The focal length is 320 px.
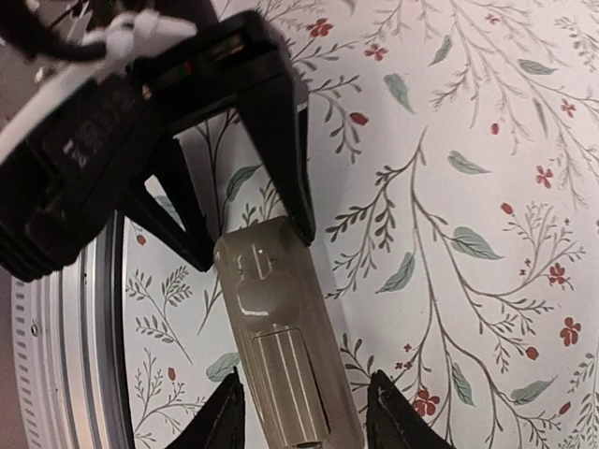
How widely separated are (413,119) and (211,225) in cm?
13.4

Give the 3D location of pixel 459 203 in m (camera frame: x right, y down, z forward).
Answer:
(0.086, -0.010, 0.159)

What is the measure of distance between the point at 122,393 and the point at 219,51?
0.220 m

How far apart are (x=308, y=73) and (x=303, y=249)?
0.380 feet

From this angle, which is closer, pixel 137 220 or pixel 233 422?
pixel 233 422

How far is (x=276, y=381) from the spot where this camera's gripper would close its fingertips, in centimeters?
5.1

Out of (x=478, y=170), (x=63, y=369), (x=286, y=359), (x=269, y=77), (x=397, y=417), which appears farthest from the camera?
(x=63, y=369)

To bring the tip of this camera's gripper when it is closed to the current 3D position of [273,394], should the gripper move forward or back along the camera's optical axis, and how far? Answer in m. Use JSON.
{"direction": "forward", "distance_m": 0.044}

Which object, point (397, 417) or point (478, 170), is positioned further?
point (478, 170)

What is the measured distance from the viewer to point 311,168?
0.178 m

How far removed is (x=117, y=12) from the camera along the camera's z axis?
0.096 metres

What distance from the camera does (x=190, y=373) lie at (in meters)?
0.167

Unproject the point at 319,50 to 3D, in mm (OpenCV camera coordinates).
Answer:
(13, -116, 194)

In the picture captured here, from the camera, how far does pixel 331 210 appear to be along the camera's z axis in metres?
0.171

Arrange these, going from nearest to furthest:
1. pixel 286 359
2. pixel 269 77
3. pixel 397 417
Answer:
pixel 397 417, pixel 269 77, pixel 286 359

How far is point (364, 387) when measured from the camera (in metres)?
0.149

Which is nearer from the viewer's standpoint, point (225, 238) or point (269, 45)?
point (269, 45)

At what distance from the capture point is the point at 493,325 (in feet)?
0.468

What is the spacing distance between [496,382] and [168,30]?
226 mm

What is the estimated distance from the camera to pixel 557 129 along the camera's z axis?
0.154m

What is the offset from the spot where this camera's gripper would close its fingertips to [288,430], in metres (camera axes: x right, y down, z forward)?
(-0.007, 0.048, 0.038)

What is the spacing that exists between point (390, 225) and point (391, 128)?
5.7cm

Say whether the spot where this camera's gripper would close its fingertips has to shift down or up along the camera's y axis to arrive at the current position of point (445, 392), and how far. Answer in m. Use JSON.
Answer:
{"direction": "down", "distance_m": 0.037}

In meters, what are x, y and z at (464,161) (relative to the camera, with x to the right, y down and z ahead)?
(0.093, -0.035, 0.163)

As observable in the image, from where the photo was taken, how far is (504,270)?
5.79 inches

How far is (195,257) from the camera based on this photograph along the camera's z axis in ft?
0.535

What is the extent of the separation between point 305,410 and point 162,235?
0.109m
